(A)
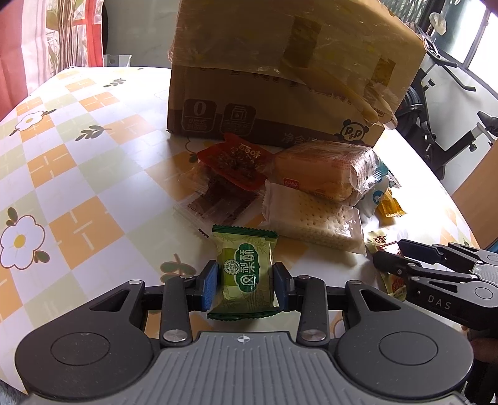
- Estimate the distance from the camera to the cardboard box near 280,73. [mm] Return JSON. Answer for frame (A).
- {"answer_mm": 209}
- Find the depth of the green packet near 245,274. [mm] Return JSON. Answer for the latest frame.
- {"answer_mm": 141}
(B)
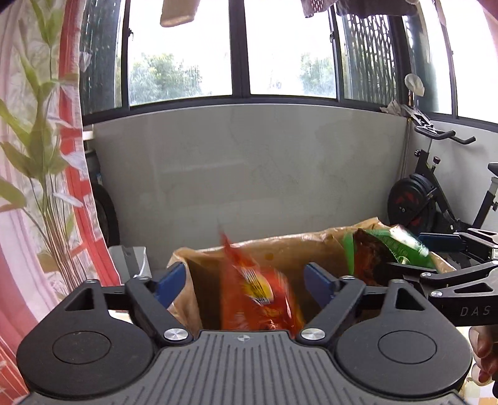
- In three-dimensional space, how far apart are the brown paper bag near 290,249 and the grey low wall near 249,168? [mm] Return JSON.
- {"answer_mm": 1108}
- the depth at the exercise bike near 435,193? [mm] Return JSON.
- {"answer_mm": 1093}
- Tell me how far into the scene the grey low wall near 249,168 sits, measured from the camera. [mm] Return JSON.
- {"answer_mm": 1359}
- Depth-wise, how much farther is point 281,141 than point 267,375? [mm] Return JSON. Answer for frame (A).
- {"answer_mm": 239}
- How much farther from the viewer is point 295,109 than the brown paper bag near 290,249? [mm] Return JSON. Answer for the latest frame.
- {"answer_mm": 996}
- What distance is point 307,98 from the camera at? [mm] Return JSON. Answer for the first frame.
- {"answer_mm": 238}
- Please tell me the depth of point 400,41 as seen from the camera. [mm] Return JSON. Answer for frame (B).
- {"answer_mm": 1292}
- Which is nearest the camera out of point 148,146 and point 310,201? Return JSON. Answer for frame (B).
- {"answer": "point 148,146"}
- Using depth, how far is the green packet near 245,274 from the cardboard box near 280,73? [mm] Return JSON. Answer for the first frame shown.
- {"answer_mm": 190}
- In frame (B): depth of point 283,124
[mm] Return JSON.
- {"answer_mm": 1308}
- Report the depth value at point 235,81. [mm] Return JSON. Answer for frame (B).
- {"answer_mm": 1300}
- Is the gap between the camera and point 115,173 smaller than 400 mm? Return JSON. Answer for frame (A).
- {"answer": true}
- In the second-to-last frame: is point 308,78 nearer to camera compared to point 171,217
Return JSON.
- {"answer": false}
